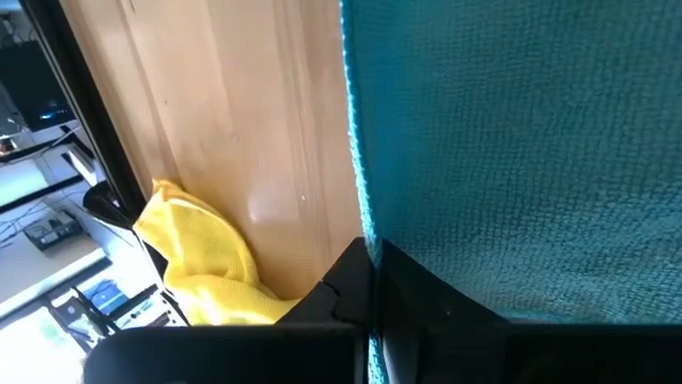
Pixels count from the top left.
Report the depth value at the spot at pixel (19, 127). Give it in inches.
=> Approx. 83.3 inches
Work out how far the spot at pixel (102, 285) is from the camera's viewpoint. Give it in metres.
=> Approx. 3.059 metres
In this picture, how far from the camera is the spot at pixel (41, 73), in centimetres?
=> Approx. 209.8 centimetres
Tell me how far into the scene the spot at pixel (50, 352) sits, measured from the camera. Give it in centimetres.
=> Approx. 275.6 centimetres
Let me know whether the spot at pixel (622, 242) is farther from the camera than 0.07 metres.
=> Yes
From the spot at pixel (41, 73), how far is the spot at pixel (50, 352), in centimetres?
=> Approx. 218.2 centimetres
